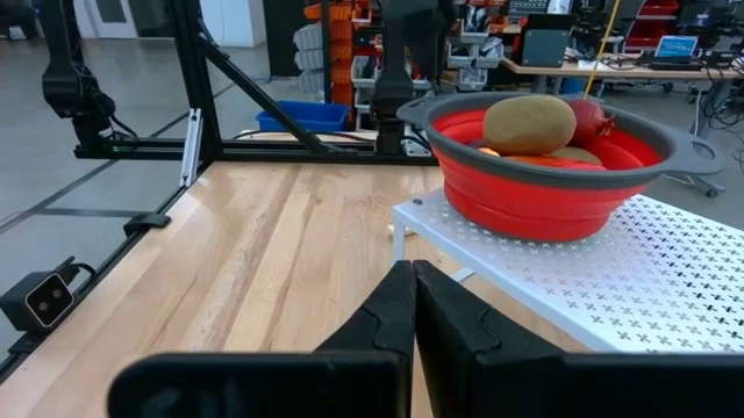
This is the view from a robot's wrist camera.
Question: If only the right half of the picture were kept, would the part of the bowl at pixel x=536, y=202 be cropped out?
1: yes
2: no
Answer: 2

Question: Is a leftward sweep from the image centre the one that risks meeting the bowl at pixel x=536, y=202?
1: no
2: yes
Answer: 1

